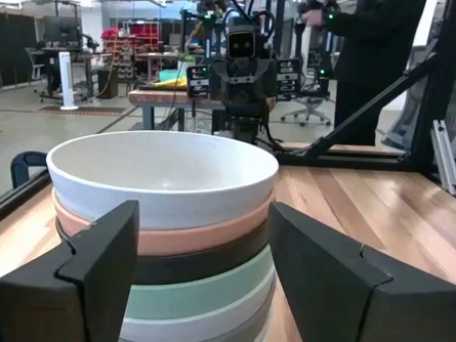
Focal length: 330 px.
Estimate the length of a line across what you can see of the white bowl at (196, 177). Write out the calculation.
Actual span ≈ 12.3 cm
Opposite edges: (52, 180), (273, 180)
Apparent span = 273 - 52 = 221 px
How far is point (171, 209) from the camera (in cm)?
15.9
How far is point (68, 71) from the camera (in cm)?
531.5
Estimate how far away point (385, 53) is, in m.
1.55
